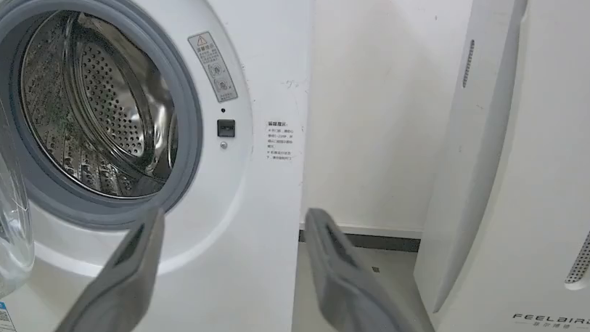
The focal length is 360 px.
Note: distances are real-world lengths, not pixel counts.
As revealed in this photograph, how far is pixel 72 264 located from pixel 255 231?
1.038 ft

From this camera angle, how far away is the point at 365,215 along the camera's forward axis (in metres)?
1.026

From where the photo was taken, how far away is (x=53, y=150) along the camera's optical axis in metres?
0.687

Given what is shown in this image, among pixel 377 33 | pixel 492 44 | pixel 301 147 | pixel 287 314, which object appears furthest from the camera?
pixel 377 33

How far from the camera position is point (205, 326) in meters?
0.540

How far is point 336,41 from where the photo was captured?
2.854 feet

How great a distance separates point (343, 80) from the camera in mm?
899

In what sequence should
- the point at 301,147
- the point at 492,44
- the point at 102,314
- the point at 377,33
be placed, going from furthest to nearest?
1. the point at 377,33
2. the point at 492,44
3. the point at 301,147
4. the point at 102,314

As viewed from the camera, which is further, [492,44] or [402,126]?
[402,126]

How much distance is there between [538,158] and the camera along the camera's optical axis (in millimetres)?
587

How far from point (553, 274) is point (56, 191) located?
33.06 inches

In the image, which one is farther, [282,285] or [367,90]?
[367,90]

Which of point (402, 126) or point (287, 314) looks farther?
point (402, 126)

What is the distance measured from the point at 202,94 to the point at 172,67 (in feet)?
0.152

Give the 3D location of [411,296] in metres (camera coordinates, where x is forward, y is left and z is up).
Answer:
(0.892, -0.276, -0.313)

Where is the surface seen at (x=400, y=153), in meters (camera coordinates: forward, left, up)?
(0.957, -0.257, 0.028)

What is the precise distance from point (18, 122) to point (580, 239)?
91.3 centimetres

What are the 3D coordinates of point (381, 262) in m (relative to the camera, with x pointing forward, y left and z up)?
(1.005, -0.231, -0.263)

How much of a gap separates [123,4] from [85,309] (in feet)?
1.374

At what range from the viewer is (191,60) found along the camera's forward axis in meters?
0.415

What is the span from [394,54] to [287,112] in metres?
0.548

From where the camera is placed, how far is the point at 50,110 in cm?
71.6

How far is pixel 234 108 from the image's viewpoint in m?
0.433
